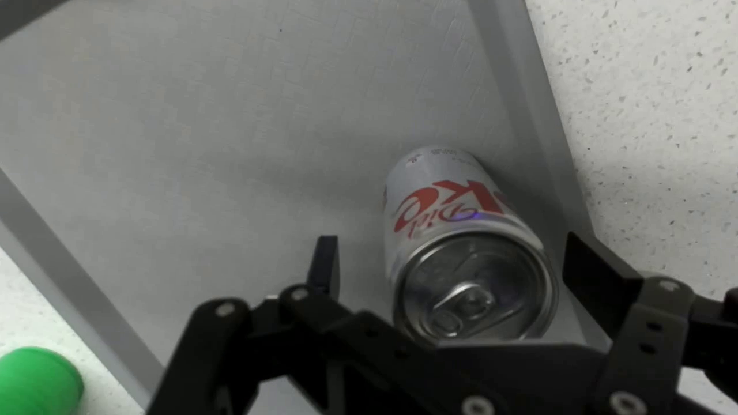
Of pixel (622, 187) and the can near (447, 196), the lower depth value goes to the can near (447, 196).
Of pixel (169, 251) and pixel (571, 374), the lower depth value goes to pixel (571, 374).
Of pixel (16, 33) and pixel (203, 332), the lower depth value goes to pixel (203, 332).
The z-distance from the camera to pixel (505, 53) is 196 millimetres.
